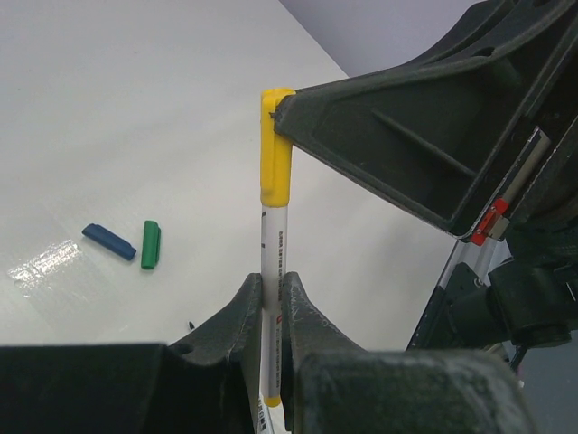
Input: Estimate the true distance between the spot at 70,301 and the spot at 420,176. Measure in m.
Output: 0.253
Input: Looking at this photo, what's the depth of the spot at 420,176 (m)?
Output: 0.136
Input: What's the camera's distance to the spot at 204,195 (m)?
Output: 0.354
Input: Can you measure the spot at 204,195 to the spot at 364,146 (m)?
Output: 0.255
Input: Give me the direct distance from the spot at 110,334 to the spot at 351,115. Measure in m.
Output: 0.237
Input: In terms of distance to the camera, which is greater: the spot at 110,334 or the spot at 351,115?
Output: spot at 110,334
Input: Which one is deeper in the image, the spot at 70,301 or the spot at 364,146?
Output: spot at 70,301
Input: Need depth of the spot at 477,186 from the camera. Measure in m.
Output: 0.134
